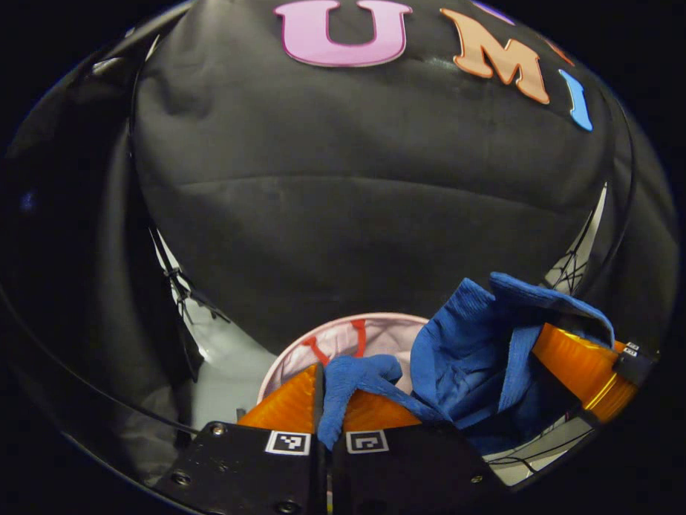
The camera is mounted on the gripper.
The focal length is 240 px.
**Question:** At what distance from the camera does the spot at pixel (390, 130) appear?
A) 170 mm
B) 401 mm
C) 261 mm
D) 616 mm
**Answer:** B)

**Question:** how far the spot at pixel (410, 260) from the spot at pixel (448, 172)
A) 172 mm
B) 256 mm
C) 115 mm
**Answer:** B)

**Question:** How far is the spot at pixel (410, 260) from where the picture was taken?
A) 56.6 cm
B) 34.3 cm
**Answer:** A)

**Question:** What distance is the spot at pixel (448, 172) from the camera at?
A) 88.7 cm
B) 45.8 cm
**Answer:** B)

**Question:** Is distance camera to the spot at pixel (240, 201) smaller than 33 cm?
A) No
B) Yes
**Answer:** A)

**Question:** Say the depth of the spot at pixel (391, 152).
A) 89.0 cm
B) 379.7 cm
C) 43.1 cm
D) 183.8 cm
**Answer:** C)

